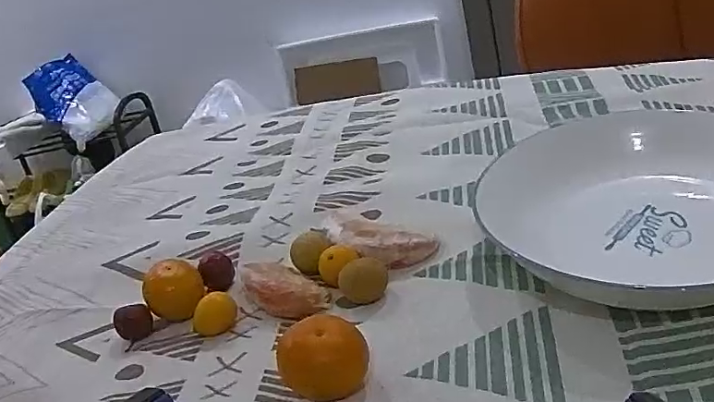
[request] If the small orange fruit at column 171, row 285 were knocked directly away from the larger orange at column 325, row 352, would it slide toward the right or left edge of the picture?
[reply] left
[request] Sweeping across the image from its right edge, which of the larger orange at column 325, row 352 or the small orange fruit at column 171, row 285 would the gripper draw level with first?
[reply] the larger orange
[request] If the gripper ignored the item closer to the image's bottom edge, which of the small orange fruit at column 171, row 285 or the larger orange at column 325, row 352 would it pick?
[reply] the small orange fruit
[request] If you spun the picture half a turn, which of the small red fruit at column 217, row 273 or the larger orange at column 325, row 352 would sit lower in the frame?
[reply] the small red fruit
